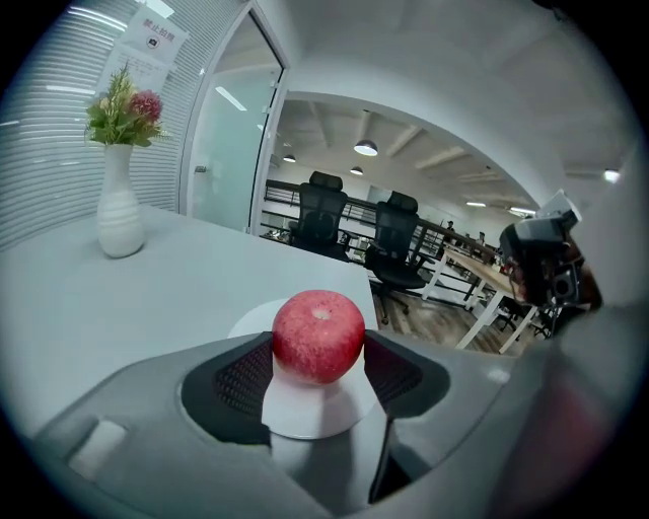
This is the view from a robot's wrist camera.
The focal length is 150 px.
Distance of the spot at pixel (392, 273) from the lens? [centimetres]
Roughly 135.0cm from the viewpoint.

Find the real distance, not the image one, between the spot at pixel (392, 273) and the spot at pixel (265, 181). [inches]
68.0in or so.

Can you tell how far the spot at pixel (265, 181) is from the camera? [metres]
1.651m.

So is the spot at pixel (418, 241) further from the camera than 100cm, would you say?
Yep

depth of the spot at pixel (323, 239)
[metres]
1.671m or so.

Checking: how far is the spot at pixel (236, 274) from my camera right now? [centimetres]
It's 23.9cm away.

